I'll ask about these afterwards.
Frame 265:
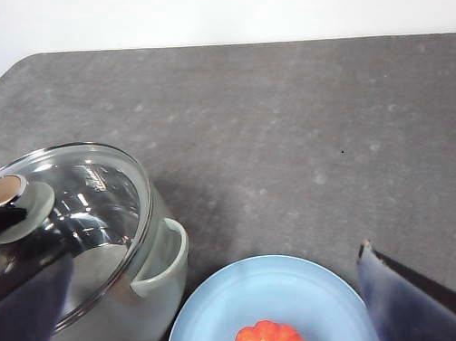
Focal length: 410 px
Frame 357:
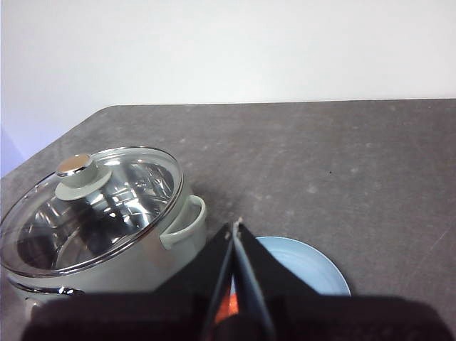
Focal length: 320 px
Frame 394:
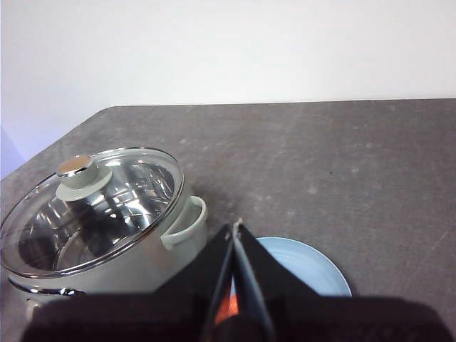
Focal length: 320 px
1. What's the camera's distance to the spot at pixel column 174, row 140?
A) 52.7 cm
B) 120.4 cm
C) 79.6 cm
C)
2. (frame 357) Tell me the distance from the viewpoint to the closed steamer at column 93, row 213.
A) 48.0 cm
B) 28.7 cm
A)
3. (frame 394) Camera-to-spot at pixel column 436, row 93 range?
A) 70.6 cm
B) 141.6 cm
A)
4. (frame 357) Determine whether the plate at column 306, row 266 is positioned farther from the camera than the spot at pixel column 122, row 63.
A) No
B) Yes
A)
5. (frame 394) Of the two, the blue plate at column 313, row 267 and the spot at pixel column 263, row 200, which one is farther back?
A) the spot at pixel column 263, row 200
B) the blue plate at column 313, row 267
A)
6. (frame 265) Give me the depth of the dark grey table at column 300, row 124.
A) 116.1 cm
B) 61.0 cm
B)
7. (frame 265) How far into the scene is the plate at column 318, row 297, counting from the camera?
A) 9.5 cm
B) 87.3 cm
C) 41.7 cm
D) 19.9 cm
C)
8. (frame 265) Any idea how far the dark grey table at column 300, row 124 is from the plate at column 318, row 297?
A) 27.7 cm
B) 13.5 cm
A)
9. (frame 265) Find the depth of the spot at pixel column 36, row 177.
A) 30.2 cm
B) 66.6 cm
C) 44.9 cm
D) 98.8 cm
C)
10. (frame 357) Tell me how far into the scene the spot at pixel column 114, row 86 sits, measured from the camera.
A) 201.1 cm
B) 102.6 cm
B)
